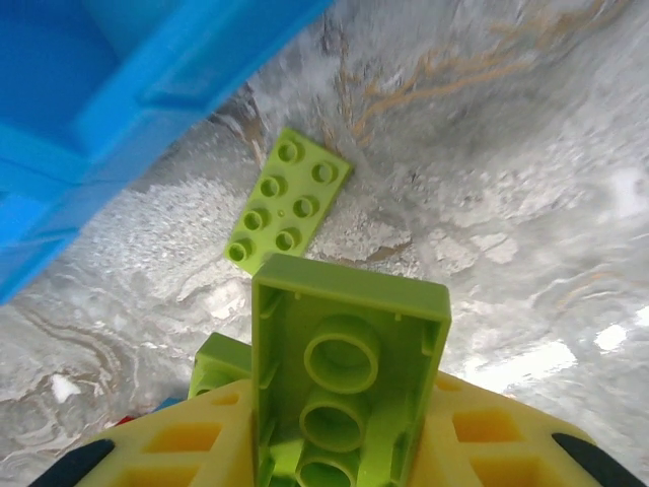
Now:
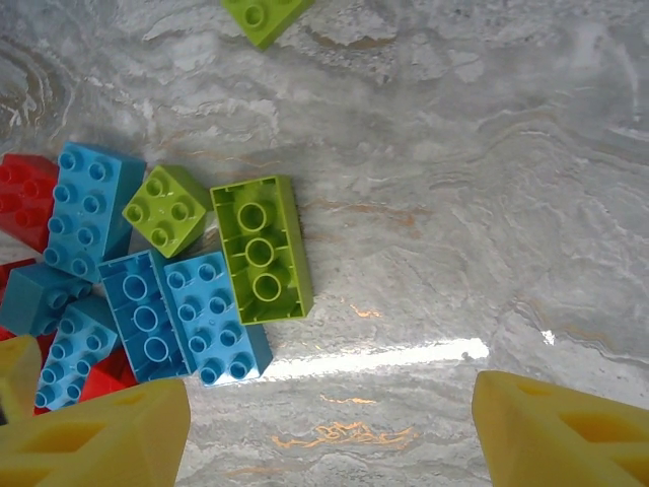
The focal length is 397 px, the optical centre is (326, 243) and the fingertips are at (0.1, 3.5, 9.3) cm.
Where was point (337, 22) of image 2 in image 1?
[348, 241]
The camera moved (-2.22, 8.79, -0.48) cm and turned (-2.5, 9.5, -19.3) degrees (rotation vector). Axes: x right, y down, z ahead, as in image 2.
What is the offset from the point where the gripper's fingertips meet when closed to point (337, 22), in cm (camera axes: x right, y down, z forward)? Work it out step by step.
In image 1: (348, 241)
Lens distortion: small
Corrected for the turn = (348, 241) rotated by (2.5, -9.5, 19.3) degrees = (286, 220)
Parallax in y = 220 − 22 = 198 px
Pixels from centre = 220 − 243 = -23 px
Depth = (focal length × move down − pixels from centre × move ahead) / parallax = (397 × 8.79 − (-23) × (-0.48)) / 198 = (3489.63 − 11.04) / 198 = 3478.59 / 198 = 17.6 cm
Right of the camera = (x − centre x) × depth / focal length = (337 − 326) × 17.6 / 397 = 0.5 cm
Down from the camera = (y − centre y) × depth / focal length = (22 − 243) × 17.6 / 397 = -9.8 cm
Offset = (right, down, depth) − fingertips = (0.5, -9.8, 17.6) − (0.1, 3.5, 9.3) = (0.4, -13.3, 8.3) cm
Between the fingers? no
